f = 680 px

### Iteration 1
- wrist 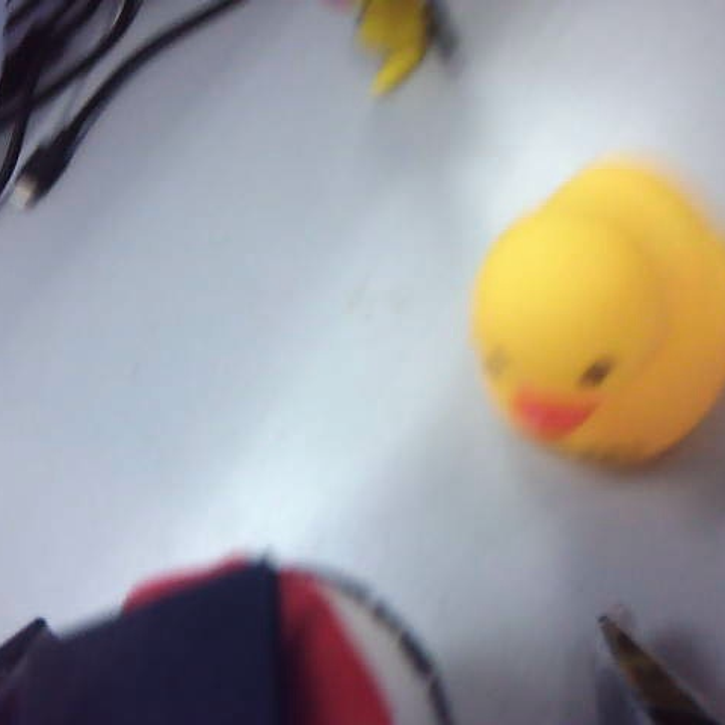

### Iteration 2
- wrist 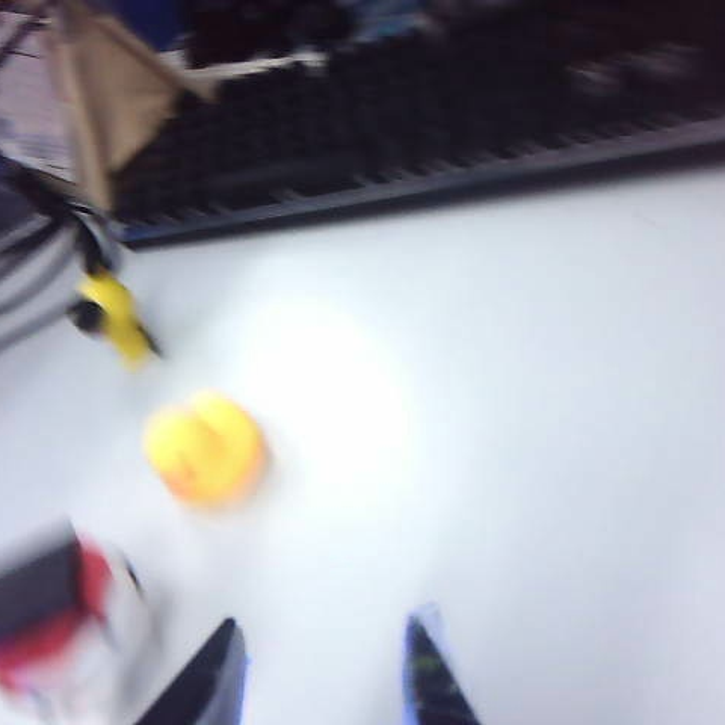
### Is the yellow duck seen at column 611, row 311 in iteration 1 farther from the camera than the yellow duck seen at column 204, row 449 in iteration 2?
no

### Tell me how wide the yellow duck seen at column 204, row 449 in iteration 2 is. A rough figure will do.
44 mm

